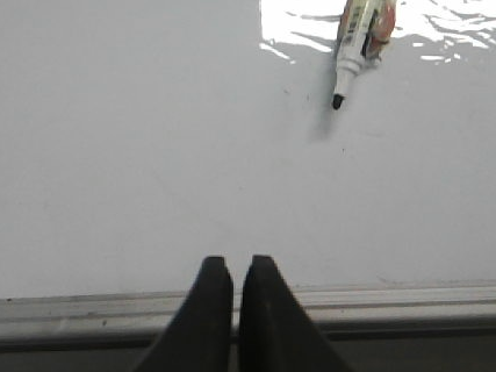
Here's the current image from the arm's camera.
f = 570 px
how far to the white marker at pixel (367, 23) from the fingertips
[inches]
8.7 in
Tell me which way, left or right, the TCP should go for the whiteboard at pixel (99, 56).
Left
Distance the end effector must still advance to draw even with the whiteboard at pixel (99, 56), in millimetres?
225 mm
